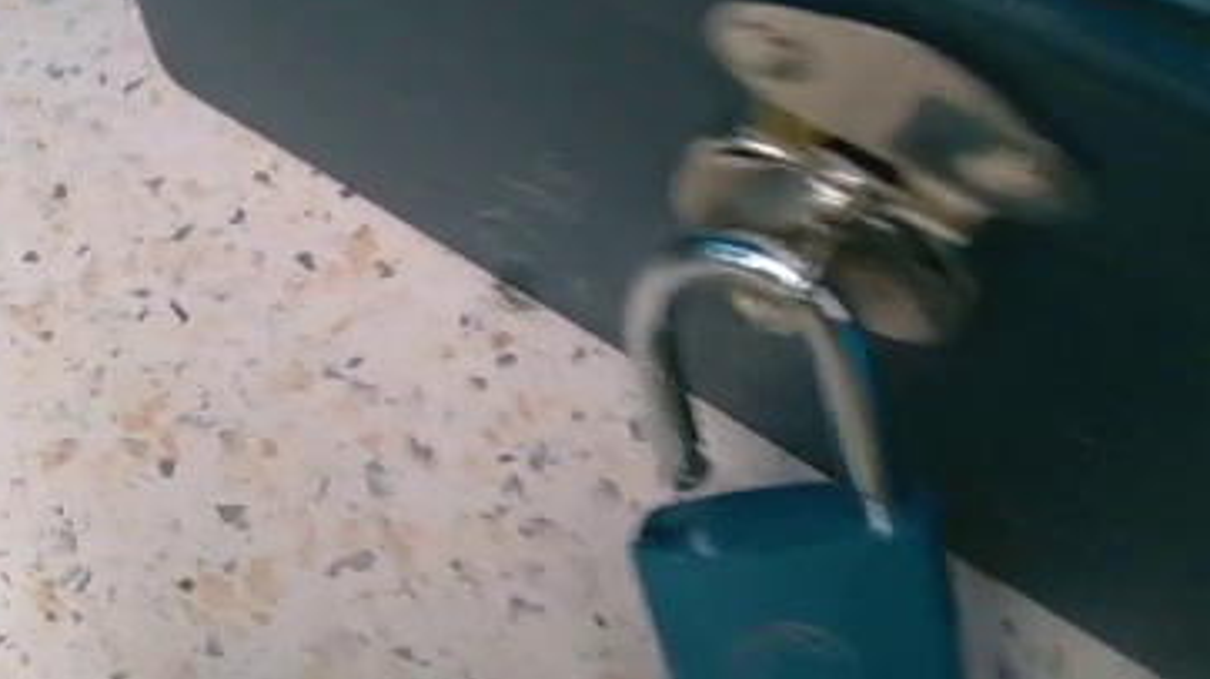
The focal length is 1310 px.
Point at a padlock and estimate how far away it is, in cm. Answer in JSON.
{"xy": [800, 600], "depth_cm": 10.5}
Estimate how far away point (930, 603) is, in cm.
10.4
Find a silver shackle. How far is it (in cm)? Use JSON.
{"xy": [740, 265], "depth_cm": 9.9}
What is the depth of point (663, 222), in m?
0.111
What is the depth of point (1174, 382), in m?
0.088
